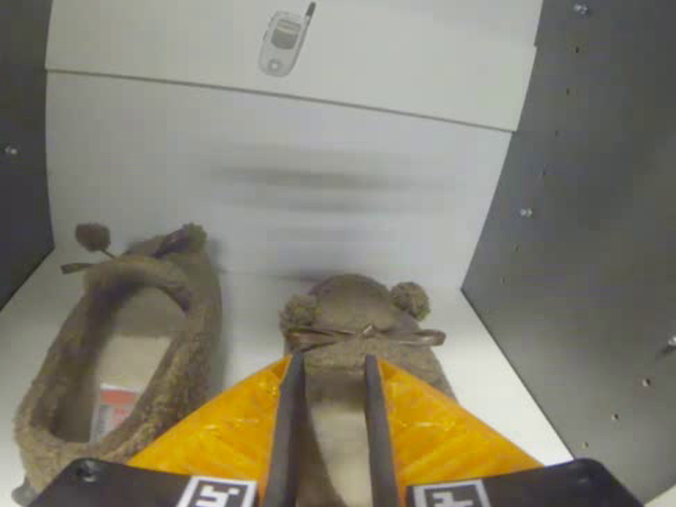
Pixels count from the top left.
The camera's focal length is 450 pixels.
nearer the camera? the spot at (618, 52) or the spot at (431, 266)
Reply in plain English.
The spot at (618, 52) sits closer.
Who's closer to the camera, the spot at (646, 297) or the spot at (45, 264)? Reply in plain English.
the spot at (646, 297)
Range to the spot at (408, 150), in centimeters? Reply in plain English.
The spot at (408, 150) sits about 29.9 centimeters away.
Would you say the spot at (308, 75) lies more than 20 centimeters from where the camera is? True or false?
true
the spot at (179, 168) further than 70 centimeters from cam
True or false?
false
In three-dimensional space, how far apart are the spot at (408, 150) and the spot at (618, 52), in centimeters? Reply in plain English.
Just about 15.7 centimeters.
